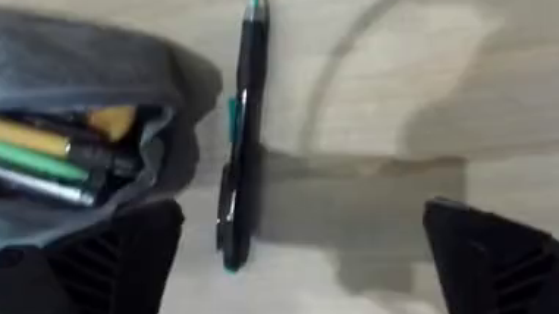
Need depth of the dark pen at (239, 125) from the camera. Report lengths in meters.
0.267 m, roughly.
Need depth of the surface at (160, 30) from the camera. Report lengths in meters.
0.280 m, roughly.
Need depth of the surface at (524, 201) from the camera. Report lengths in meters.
0.242 m, roughly.
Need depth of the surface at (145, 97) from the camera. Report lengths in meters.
0.226 m, roughly.
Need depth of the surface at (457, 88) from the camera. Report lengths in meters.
0.242 m, roughly.
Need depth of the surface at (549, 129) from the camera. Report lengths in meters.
0.234 m, roughly.
